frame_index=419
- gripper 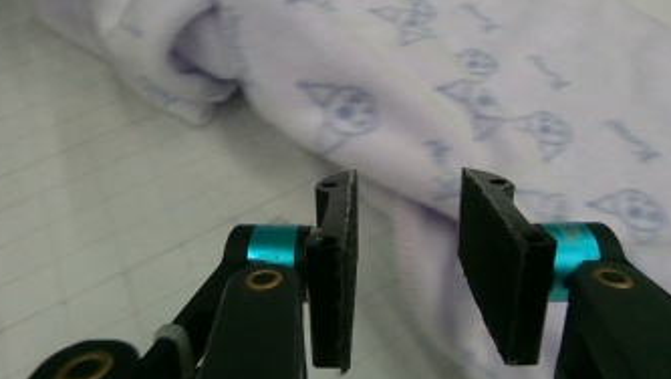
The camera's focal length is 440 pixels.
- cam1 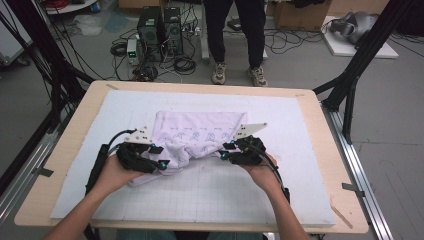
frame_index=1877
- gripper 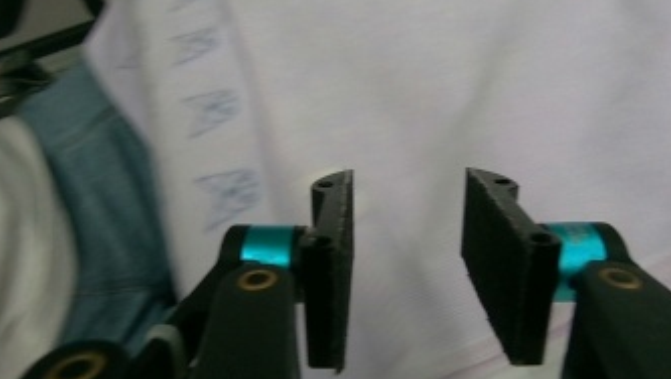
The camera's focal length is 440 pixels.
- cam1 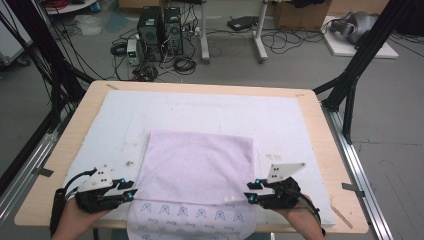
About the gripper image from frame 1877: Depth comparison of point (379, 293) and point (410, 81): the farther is point (410, 81).
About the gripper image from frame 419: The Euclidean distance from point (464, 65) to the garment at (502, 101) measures 30 mm.
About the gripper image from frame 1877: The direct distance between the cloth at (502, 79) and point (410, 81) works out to 42 mm.
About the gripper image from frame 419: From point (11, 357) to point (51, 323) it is 16 mm.
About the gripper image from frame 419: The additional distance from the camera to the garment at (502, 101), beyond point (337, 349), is 130 mm.
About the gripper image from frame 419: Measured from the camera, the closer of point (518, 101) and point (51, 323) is point (51, 323).
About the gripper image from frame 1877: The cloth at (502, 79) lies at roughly 195 mm from the camera.
